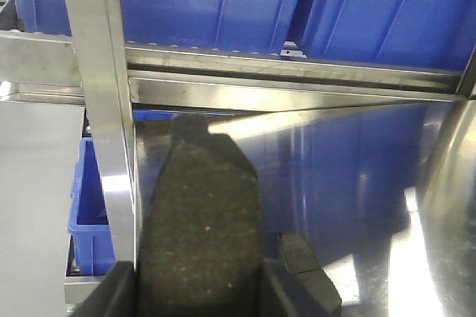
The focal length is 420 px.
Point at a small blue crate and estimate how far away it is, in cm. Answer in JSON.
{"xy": [94, 244], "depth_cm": 86.3}
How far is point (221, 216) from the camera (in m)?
0.110
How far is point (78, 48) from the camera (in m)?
0.546
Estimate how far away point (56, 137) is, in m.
1.950
